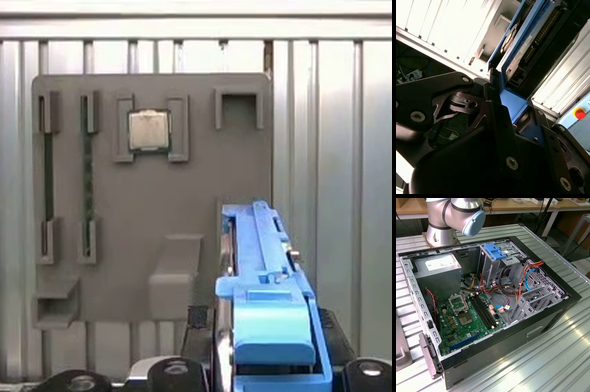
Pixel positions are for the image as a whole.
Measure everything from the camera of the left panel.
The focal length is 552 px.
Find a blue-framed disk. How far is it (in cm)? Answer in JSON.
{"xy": [256, 255], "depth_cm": 17.7}
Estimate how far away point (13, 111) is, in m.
0.481
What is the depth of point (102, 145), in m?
0.472
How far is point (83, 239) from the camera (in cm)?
46.0
